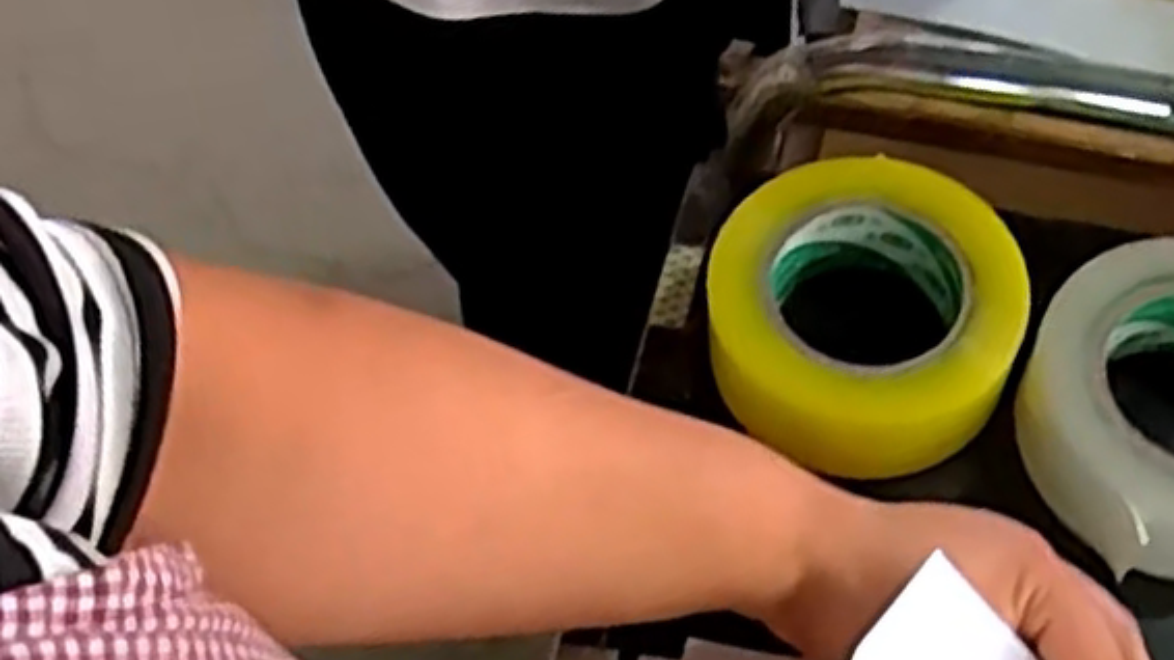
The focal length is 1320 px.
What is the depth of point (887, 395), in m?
0.50
